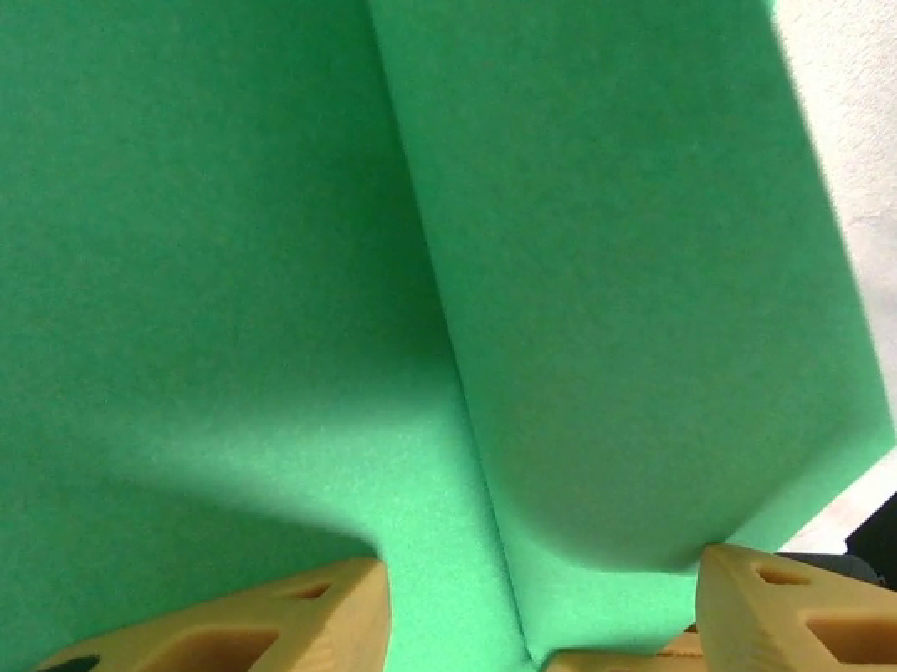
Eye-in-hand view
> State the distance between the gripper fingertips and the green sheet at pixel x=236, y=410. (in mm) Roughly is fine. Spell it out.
Forty-eight millimetres
